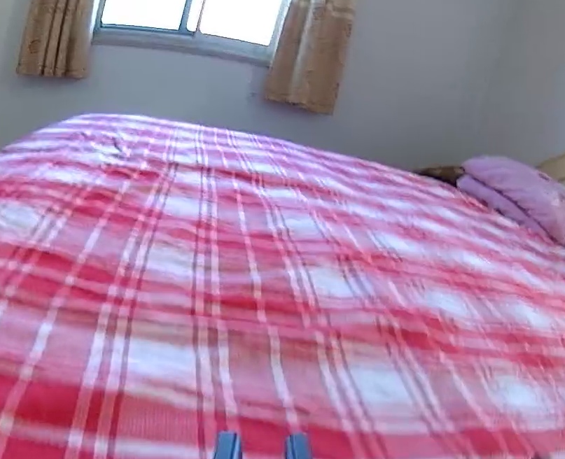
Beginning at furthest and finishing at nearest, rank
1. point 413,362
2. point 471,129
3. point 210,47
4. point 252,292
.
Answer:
1. point 471,129
2. point 210,47
3. point 252,292
4. point 413,362

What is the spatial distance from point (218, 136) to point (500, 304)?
0.918 metres

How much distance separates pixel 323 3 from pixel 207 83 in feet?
2.402

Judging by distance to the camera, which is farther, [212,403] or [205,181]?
[205,181]

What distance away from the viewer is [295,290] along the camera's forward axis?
412 millimetres

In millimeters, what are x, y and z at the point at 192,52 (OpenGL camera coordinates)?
(-451, 958, -2105)

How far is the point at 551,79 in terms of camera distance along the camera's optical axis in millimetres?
1842

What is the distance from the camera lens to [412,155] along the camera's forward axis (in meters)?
2.461

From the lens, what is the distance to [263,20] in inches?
85.53

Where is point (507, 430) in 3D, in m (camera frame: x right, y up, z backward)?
(0.189, -0.152, -0.287)

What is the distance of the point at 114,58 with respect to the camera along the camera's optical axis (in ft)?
6.631

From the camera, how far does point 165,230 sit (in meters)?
0.465

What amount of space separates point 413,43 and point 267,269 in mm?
2266

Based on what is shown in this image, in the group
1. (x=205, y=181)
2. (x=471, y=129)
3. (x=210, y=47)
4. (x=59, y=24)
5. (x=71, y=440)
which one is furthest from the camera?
(x=471, y=129)

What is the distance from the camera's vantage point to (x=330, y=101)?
2.217 meters

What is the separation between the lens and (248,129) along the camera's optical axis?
227.6 cm

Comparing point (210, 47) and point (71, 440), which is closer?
point (71, 440)

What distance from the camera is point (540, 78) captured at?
1.928 metres

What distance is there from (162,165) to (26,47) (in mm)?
1724

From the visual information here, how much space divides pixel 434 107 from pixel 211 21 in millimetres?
1332

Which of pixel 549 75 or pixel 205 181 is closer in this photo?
pixel 205 181

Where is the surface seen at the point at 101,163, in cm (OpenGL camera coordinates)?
(-28.2, 11.7, -64.0)

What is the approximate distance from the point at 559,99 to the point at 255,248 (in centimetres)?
205.9
